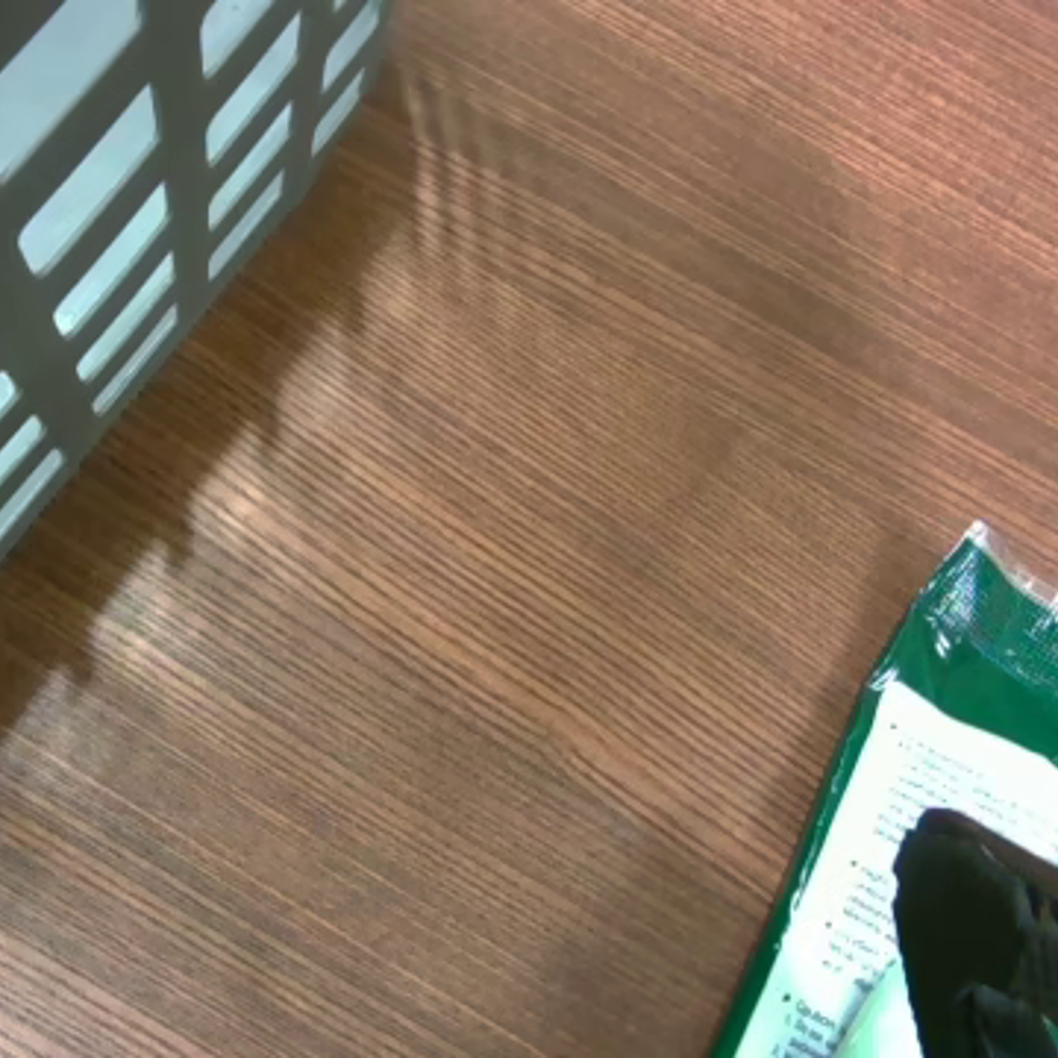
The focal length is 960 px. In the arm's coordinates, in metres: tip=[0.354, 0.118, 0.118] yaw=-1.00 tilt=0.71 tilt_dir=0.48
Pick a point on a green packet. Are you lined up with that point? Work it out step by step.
Green packet: at (1038, 724)
Spot straight below the gripper: (361, 813)
Offset right in the picture ≈ 0.165 m
Offset up in the picture ≈ 0.022 m
Picture right, in the arm's axes = (cos(yaw), sin(yaw)) = (cos(-1.00), sin(-1.00)) = (0.540, -0.841)
Picture up, in the arm's axes = (-sin(yaw), cos(yaw)) = (0.841, 0.540)
Move = offset right × picture right + offset up × picture up = 0.165 × (0.540, -0.841) + 0.022 × (0.841, 0.540) = (0.108, -0.127) m
New position = tip + move = (0.354, 0.118) + (0.108, -0.127) = (0.462, -0.009) m
Distance to move = √(0.108² + (-0.127)²) = 0.167 m
Lined up (within 0.02 m)? 0.167 ≥ 0.02, so no
